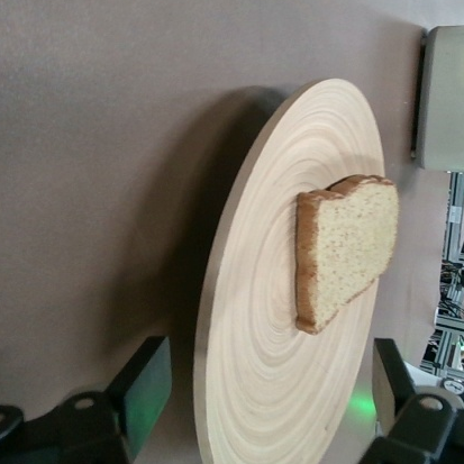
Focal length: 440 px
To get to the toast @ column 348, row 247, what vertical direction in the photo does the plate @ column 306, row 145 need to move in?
down

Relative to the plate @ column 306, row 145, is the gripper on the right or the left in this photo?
left

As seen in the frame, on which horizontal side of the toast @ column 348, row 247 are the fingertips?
left

